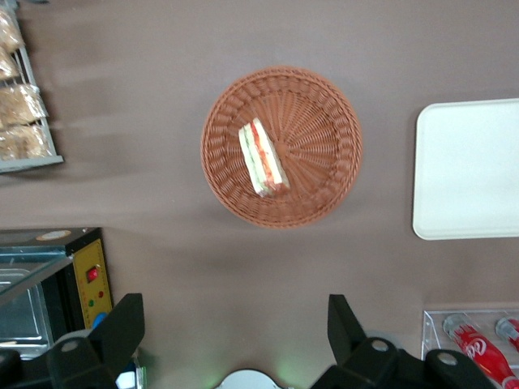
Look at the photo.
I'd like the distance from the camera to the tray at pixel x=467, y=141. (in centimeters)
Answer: 59.8 centimeters
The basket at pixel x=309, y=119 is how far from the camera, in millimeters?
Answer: 596 millimeters
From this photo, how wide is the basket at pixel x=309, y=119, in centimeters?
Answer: 29.0 centimeters
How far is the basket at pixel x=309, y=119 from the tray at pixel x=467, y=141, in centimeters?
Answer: 30.6 centimeters
